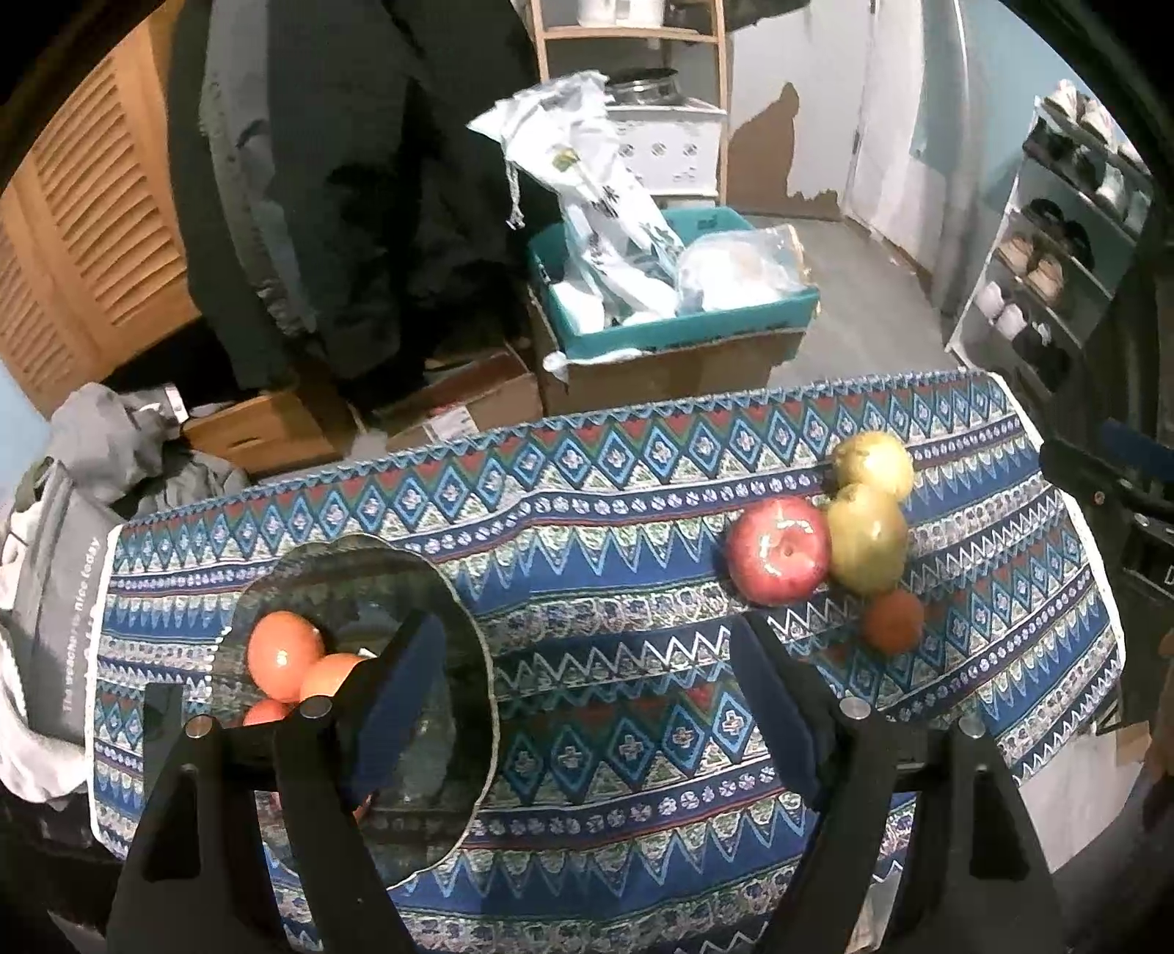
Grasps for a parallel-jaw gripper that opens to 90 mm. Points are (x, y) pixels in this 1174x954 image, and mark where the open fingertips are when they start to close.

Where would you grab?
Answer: [[726, 513], [820, 605]]

